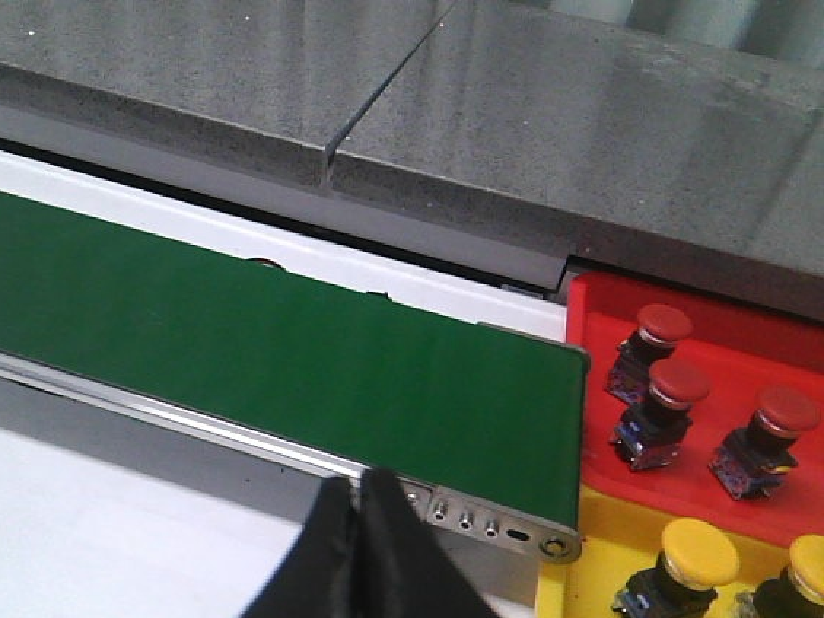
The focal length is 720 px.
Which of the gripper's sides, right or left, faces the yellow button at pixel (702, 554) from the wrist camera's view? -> right
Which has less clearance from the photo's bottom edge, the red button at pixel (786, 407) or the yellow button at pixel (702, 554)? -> the yellow button
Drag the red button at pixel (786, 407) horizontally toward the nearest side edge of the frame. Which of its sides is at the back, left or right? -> left
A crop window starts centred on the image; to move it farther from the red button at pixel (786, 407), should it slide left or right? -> left
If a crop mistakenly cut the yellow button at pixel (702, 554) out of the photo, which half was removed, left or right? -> right
